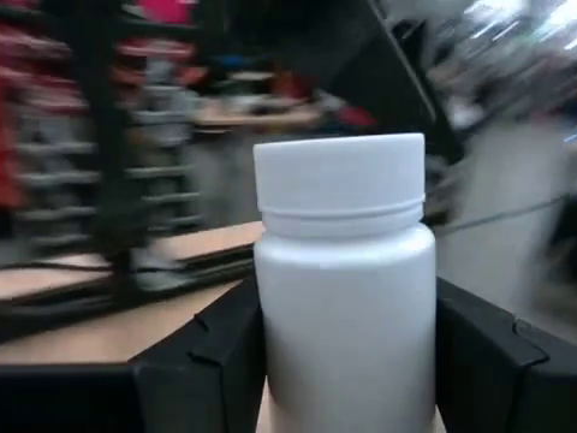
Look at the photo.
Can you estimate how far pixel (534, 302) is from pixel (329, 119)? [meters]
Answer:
1.55 metres
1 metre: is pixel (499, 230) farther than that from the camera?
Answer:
Yep
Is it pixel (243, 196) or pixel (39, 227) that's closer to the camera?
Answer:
Pixel (39, 227)
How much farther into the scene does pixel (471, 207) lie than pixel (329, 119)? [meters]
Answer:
0.99 metres
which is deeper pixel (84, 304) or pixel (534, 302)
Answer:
Pixel (534, 302)
